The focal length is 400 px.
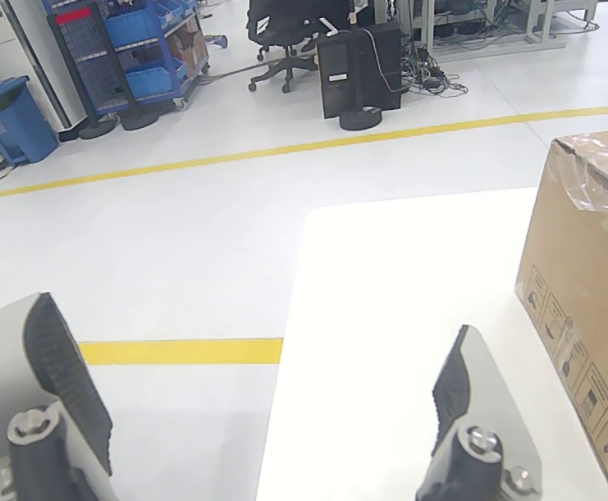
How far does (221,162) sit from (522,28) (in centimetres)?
279.0

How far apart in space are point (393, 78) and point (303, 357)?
2.517m

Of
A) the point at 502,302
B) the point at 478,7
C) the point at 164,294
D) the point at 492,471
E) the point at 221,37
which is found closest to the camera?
the point at 492,471

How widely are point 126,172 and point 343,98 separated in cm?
143.7

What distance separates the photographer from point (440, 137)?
7.235 ft

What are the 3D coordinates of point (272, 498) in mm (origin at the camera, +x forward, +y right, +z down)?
(284, -24, 195)

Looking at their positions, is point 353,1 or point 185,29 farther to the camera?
point 185,29

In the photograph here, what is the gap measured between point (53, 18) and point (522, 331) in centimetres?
366.3

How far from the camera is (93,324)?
1401 millimetres

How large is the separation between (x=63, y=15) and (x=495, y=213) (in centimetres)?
349.3

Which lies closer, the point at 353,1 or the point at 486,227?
the point at 486,227

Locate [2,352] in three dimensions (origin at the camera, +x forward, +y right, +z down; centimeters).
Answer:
(8.6, -7.3, 2.4)

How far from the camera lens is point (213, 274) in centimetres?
154.4

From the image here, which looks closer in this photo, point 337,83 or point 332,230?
point 332,230

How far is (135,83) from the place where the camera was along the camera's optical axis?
125.36 inches

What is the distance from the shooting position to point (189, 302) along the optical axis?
4.703 ft

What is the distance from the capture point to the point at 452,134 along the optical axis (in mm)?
2209

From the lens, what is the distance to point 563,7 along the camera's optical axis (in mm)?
3275

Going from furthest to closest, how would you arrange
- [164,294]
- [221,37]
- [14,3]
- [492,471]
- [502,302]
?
[221,37] > [14,3] > [164,294] > [502,302] > [492,471]

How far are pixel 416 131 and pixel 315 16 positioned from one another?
4.514 ft

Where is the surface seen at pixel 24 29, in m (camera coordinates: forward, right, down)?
(2.820, -2.026, -1.615)

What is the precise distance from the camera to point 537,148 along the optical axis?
76.76 inches

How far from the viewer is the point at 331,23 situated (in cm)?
303.3
